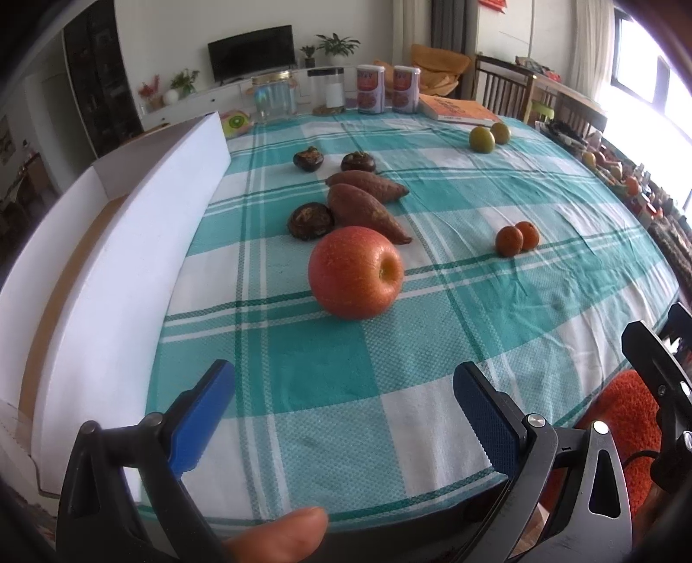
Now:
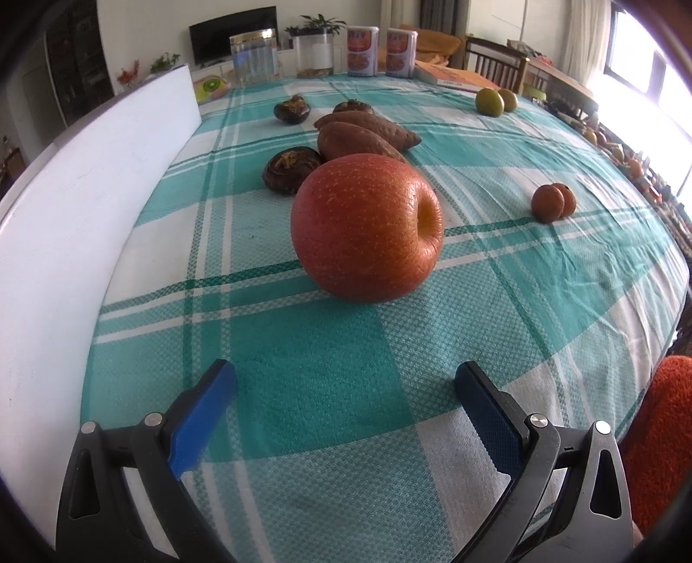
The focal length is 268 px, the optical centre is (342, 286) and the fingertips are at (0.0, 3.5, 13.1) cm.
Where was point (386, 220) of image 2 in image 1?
[359, 275]
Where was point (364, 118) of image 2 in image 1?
[363, 177]
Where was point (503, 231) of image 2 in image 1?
[464, 267]
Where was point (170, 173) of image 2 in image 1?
[210, 211]
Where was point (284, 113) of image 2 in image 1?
[302, 162]
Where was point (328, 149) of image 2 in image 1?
[334, 206]
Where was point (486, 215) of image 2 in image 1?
[453, 254]
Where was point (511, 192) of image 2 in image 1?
[480, 232]
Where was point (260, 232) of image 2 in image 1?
[286, 269]
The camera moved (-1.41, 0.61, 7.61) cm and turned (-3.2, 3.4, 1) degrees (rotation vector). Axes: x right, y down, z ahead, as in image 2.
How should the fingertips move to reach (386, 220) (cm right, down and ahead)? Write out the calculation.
Match in image 1: (359, 275)
Lens distortion: small
Without the rotation = (359, 275) rotated by (3.2, -3.4, -1) degrees = (343, 260)
Shift in x = 343 - 386 = -43 px
Pixels from centre = 343 - 342 = 1 px
Depth = (focal length · move right - pixels from centre · move ahead) / shift = (268 · (-1.41) - 1 · 7.61) / (-43) = (-377.88 - 7.61) / (-43) = -385.49 / (-43) = 9.0 cm
Right of the camera = (x - centre x) · depth / focal length = (386 - 342) · 9.0 / 268 = 1.5 cm
Down from the camera = (y - centre y) · depth / focal length = (220 - 286) · 9.0 / 268 = -2.2 cm
From the fingertips = (right, down, depth) - fingertips = (1.5, -2.2, 9.0) - (0.0, 3.5, 13.1) = (1.5, -5.7, -4.1) cm
Is that point where the fingertips would close? no
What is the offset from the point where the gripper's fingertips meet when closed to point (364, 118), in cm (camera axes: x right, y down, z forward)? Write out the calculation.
Match in image 1: (363, 177)
Lens distortion: too large to triangulate
Estimated depth ≈ 18.8 cm
Right of the camera ≈ 1.8 cm
Down from the camera ≈ -13.8 cm
From the fingertips = (right, down, depth) - fingertips = (1.8, -13.8, 18.8) - (0.0, 3.5, 13.1) = (1.8, -17.3, 5.7) cm
Is that point where the fingertips would close? no
